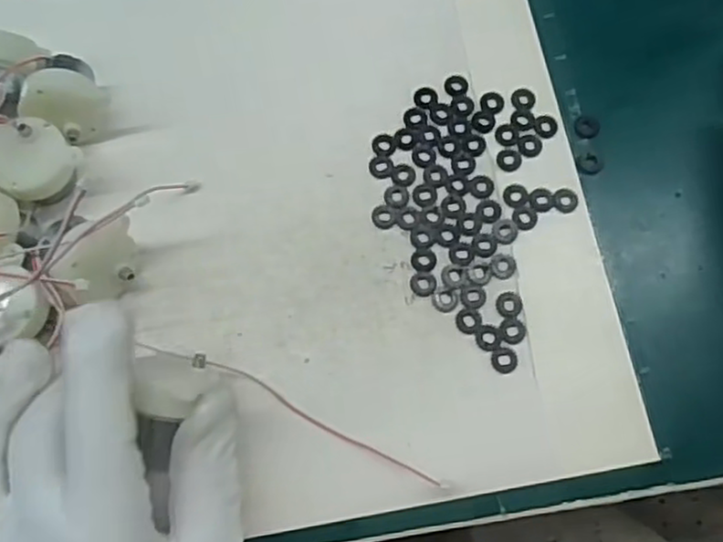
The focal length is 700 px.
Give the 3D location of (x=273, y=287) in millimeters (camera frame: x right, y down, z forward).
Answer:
(-36, 7, 290)

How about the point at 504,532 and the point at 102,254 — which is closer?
the point at 102,254

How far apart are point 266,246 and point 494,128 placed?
112 mm

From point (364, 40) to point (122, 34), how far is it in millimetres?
114

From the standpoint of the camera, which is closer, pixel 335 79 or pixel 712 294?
pixel 712 294

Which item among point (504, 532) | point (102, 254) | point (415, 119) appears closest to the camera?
point (102, 254)

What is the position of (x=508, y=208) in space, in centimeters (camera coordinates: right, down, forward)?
(6.2, -2.7, 29.6)

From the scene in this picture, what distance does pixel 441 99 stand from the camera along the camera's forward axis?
31.1 centimetres

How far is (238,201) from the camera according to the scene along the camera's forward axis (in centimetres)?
30.2

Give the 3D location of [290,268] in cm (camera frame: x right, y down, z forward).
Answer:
(-3.0, -0.1, 29.2)

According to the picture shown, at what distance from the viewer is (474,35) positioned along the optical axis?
320 millimetres

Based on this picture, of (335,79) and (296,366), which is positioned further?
(335,79)

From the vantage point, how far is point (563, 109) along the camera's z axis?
0.31m

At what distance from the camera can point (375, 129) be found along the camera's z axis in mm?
307

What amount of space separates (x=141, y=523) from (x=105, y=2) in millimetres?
238

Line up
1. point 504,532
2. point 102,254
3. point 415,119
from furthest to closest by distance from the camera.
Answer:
point 504,532
point 415,119
point 102,254

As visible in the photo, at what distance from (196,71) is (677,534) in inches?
14.53

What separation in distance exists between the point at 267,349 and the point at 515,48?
17.6 centimetres

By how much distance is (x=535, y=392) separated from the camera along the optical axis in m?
0.28

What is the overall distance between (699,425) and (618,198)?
0.10 m

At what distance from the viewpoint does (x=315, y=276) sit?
0.952 ft

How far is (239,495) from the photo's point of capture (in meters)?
0.25

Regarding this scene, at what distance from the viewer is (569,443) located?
27.2cm
